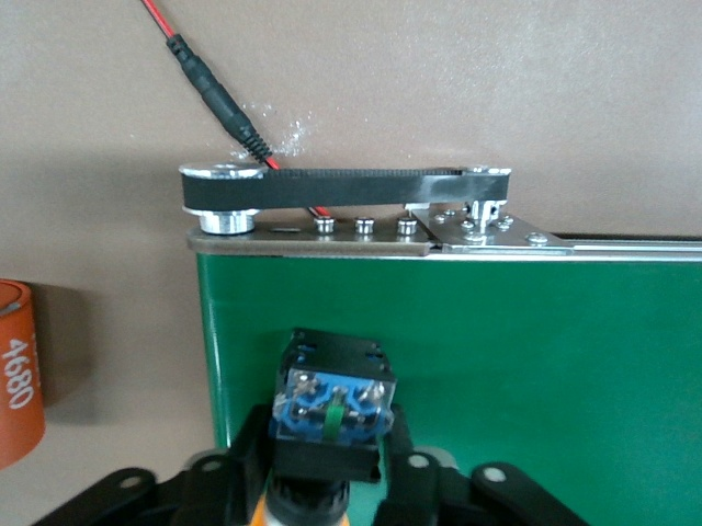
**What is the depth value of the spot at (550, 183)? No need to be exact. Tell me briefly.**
The camera sees the spot at (550, 183) at a depth of 21 cm.

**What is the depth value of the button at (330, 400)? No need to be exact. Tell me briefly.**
The camera sees the button at (330, 400) at a depth of 13 cm.

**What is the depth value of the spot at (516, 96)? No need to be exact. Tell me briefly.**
The camera sees the spot at (516, 96) at a depth of 20 cm.

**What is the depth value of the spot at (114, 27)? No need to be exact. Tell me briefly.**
The camera sees the spot at (114, 27) at a depth of 17 cm.

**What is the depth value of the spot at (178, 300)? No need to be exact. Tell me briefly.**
The camera sees the spot at (178, 300) at a depth of 22 cm.

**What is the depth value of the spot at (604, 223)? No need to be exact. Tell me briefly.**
The camera sees the spot at (604, 223) at a depth of 22 cm.

